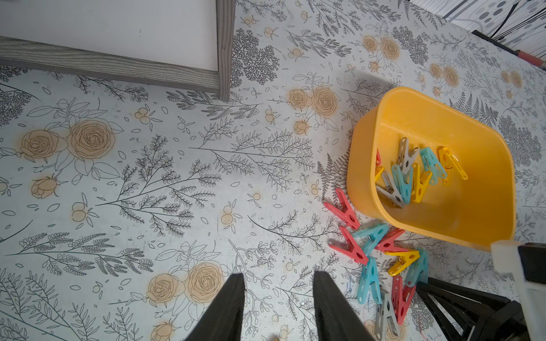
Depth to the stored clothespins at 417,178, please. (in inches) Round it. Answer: 11 inches
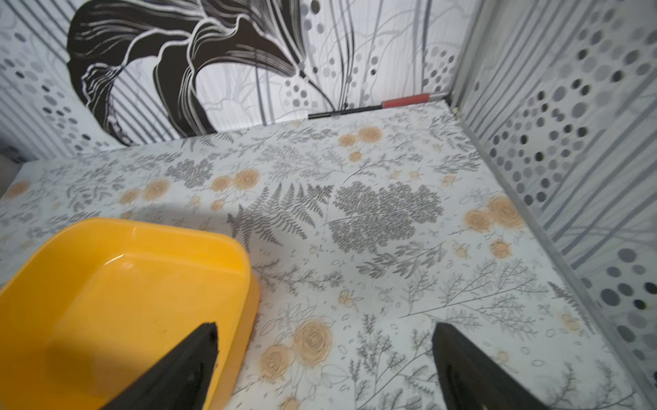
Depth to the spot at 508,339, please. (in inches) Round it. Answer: 9 inches
